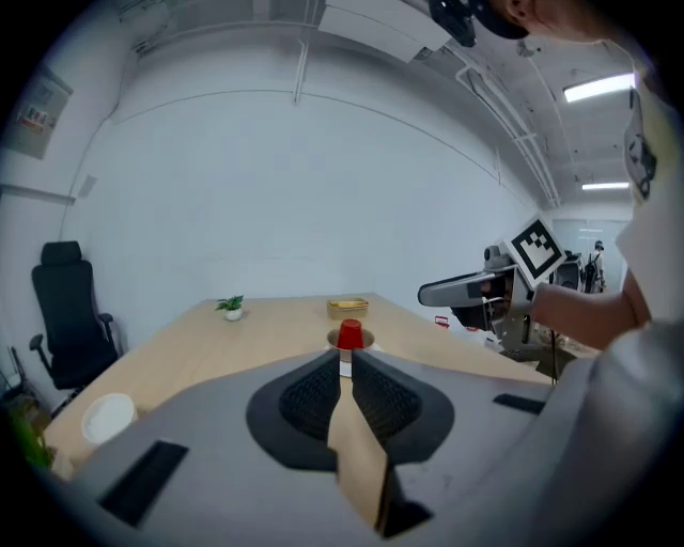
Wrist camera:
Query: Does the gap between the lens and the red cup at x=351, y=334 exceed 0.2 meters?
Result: yes
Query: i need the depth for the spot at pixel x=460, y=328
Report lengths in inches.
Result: Its depth is about 43.9 inches.
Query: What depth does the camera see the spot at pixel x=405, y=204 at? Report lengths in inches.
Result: Roughly 43.5 inches from the viewpoint.
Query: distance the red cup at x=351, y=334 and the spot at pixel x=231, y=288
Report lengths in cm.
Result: Roughly 80.7 centimeters.
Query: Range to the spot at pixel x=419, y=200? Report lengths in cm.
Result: 114.5 centimeters or so.
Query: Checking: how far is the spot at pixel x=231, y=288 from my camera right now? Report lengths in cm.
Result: Looks like 81.2 centimeters.
